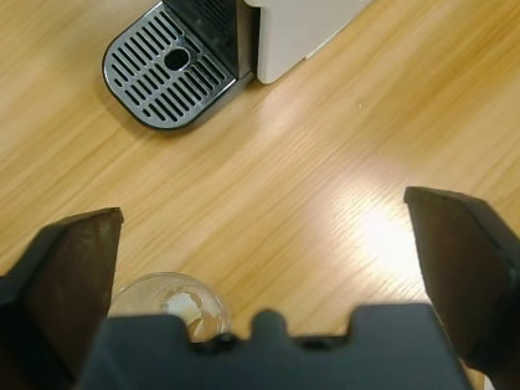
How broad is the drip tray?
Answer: In reality, the drip tray is 8.3 centimetres wide.
